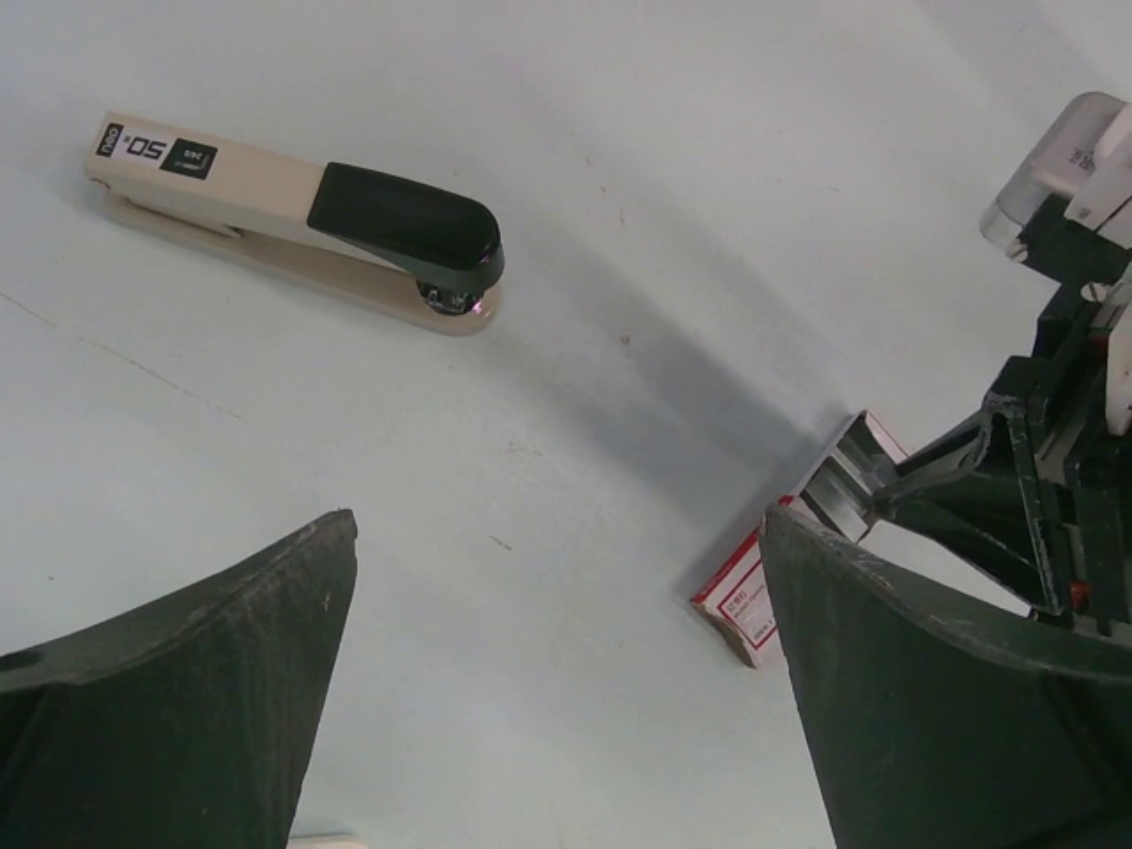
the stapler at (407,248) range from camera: 23.2 cm
